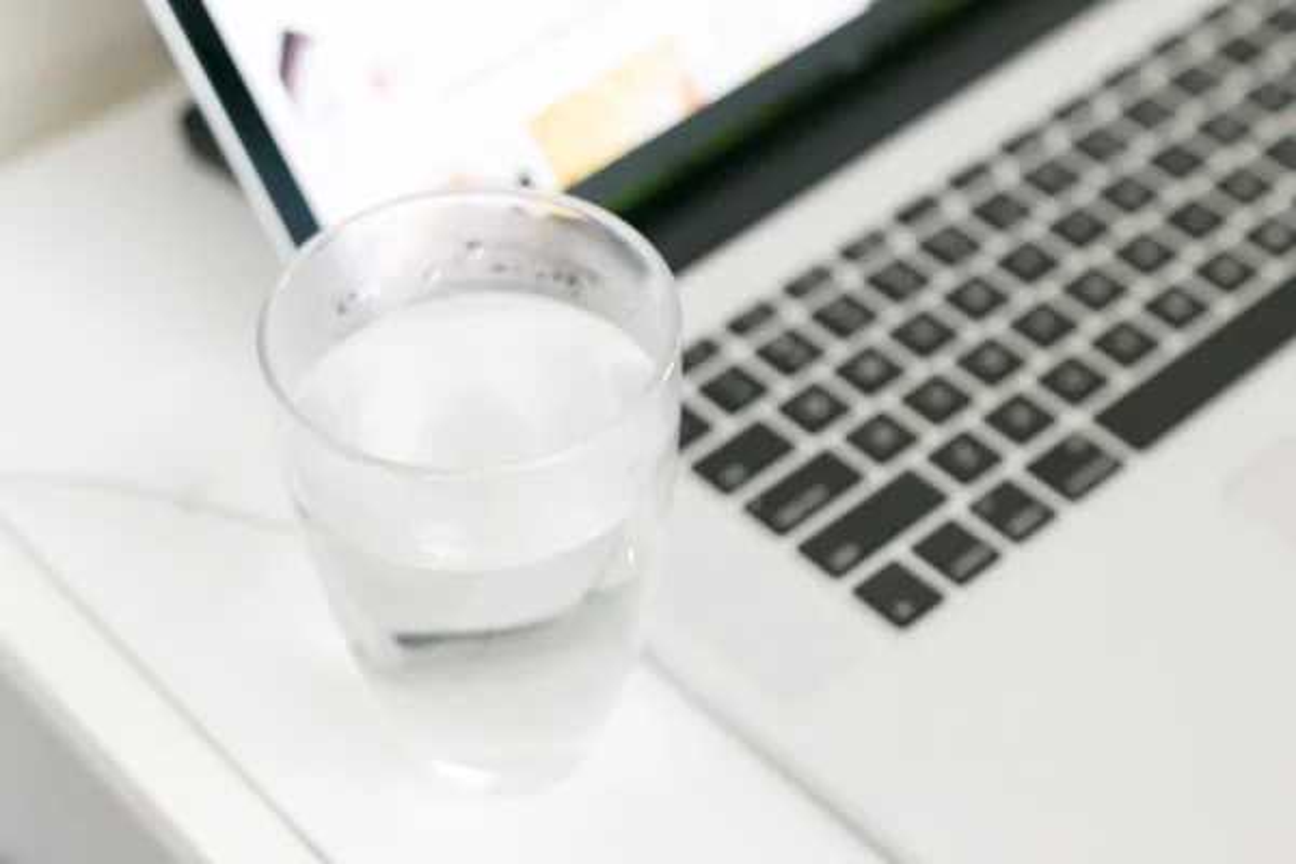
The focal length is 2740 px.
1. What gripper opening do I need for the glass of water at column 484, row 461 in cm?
8.3
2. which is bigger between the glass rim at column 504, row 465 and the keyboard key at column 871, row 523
glass rim
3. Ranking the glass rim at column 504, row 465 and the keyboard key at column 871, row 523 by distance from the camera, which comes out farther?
keyboard key
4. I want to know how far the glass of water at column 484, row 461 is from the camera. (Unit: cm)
60.0
